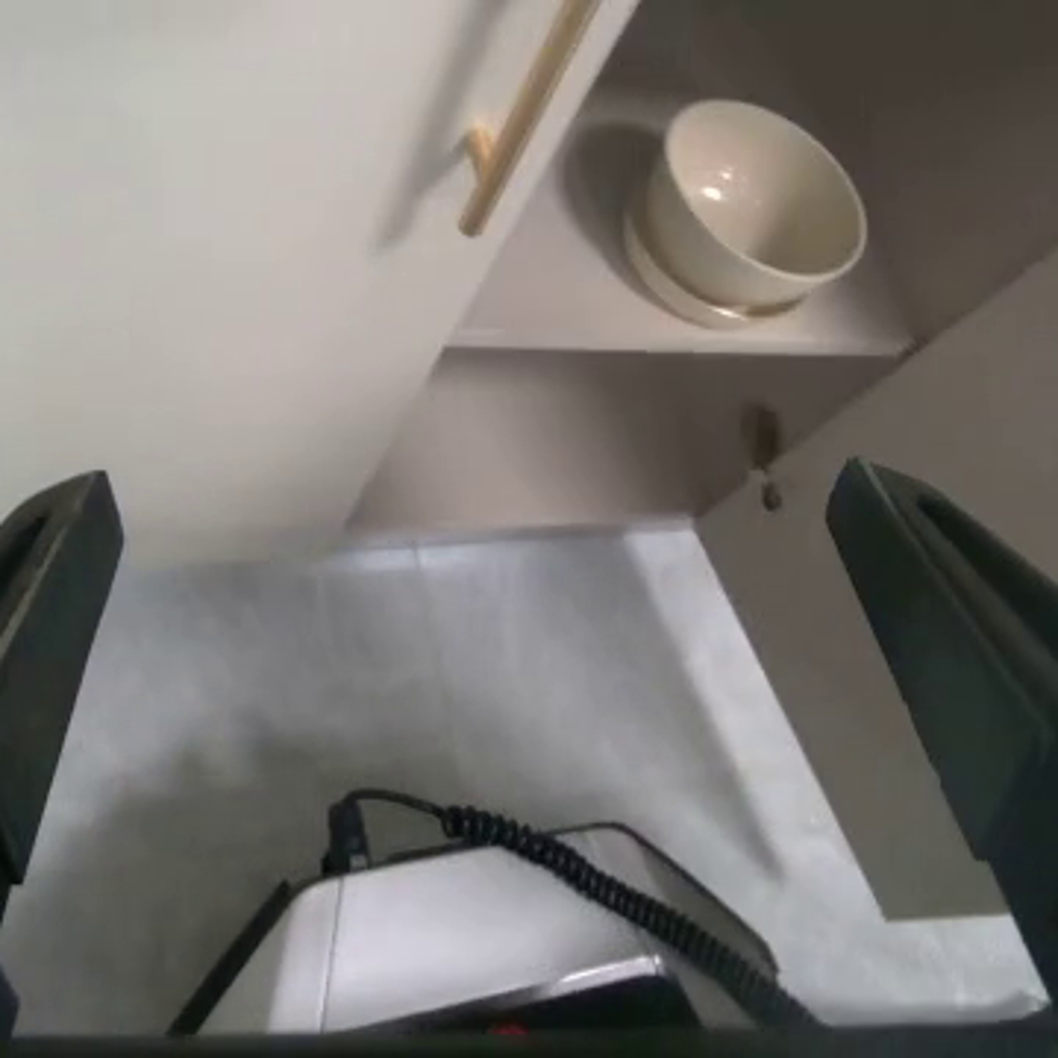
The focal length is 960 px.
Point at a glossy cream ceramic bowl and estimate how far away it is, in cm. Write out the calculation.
Location: (753, 218)
Edges: (657, 165), (854, 264)
Size in pixels = sqrt((854 - 657)^2 + (264 - 165)^2) = 220 px
True size ≈ 13.8 cm
Distance from the camera = focal length * true size / size in pixels = 960 * 13.8 / 220 = 60.2 cm
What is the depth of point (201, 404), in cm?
54.3
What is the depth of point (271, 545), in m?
0.762
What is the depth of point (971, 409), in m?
0.642
